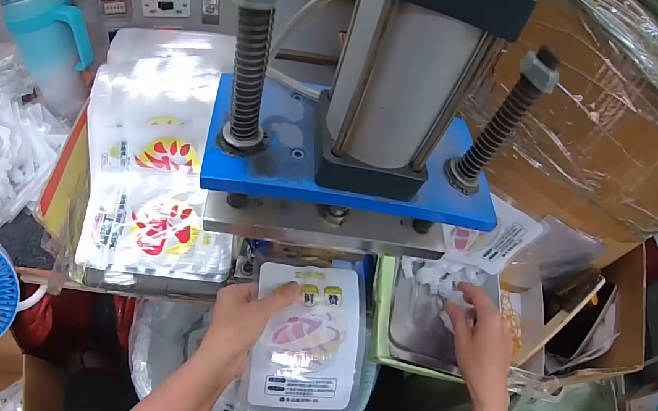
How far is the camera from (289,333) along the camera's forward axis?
375mm

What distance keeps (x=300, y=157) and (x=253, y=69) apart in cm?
7.9

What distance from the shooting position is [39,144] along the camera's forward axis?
0.441m

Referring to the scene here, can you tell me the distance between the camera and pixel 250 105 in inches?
9.28

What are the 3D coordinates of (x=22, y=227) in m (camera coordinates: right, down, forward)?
(-0.421, 0.015, 0.401)

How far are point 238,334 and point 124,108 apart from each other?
346 mm

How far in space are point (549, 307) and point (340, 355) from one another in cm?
34.6

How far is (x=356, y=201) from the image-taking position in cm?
26.8

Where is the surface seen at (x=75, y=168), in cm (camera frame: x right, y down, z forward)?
(-32.0, -6.0, 40.8)

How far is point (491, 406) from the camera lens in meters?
0.339

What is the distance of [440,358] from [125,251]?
1.434 feet

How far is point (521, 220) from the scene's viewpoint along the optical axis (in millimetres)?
425

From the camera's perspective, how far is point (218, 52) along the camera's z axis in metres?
0.499

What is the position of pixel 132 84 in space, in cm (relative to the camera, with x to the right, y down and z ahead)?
(-26.0, -17.9, 46.0)

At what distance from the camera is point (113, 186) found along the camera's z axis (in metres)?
0.431

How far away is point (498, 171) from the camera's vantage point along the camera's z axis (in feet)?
1.310
